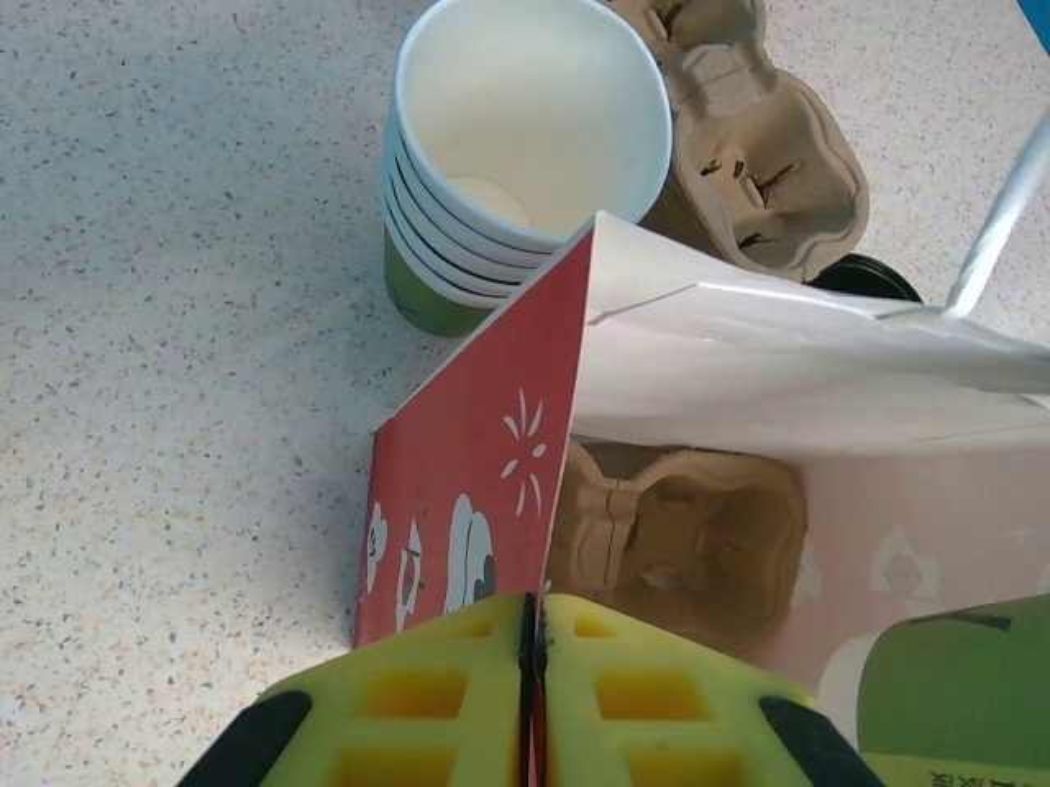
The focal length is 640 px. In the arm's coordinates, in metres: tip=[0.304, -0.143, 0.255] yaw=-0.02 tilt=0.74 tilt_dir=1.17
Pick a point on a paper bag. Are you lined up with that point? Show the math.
Paper bag: at (476, 476)
Spot straight below the gripper: (457, 592)
Gap right in the image ≈ -0.002 m
Gap up in the image ≈ 0.024 m
Image right, in the arm's axes = (cos(yaw), sin(yaw)) = (cos(-0.02), sin(-0.02)) = (1.000, -0.020)
Image up, in the arm's axes = (-sin(yaw), cos(yaw)) = (0.020, 1.000)
Move = gap right · image right + gap up · image up = -0.002 · (1.000, -0.020) + 0.024 · (0.020, 1.000) = (-0.002, 0.024) m
Target = tip + move = (0.304, -0.143) + (-0.002, 0.024) = (0.302, -0.119) m
Distance to move = √((-0.002)² + 0.024²) = 0.024 m
Lined up (within 0.02 m)? 0.024 ≥ 0.02, so no
